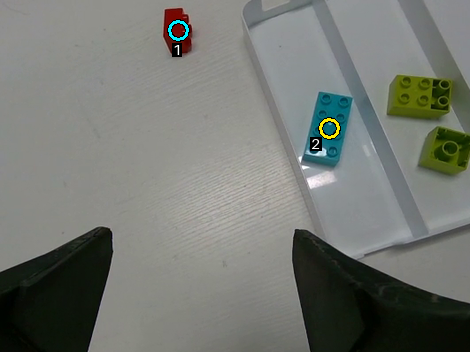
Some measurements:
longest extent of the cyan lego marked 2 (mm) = 67
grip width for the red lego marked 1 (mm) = 30
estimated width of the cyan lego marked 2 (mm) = 32
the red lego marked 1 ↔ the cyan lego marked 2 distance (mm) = 179
